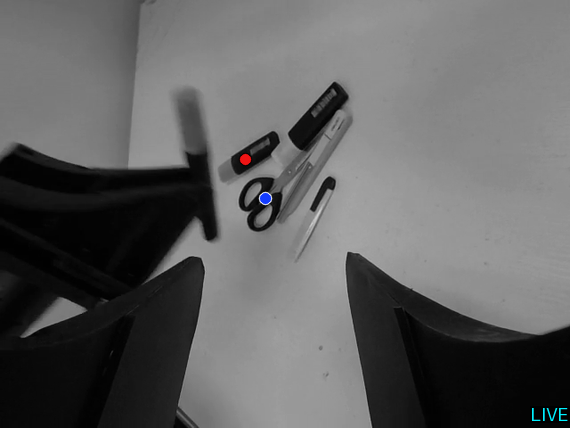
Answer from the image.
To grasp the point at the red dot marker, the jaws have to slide left.
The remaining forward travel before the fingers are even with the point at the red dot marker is 9.7 inches.
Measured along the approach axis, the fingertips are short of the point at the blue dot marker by 7.9 inches.
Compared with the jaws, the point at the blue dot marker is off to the left.
